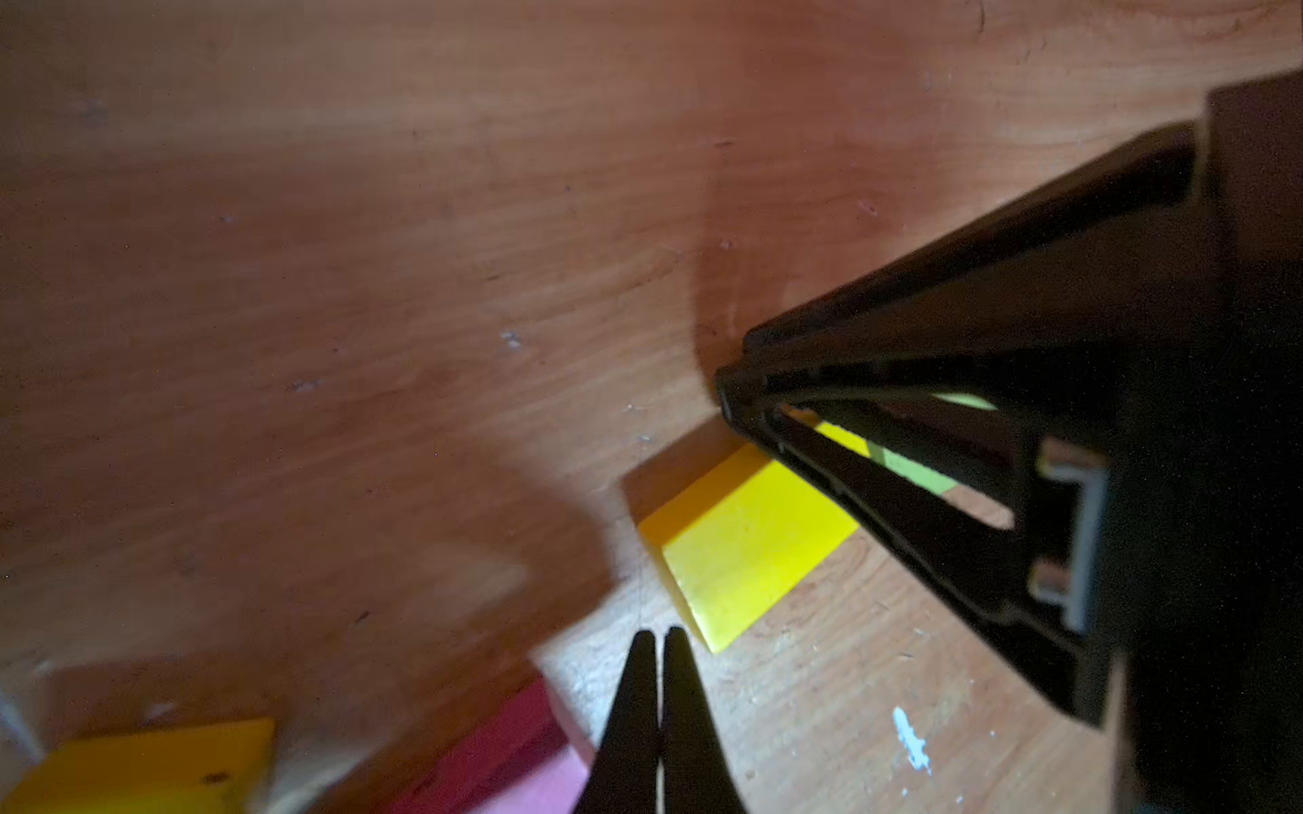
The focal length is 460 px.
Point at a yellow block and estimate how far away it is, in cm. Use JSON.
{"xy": [744, 532], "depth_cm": 10.3}
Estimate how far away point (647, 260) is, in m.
0.104
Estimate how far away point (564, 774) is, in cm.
8.9
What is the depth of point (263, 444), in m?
0.078
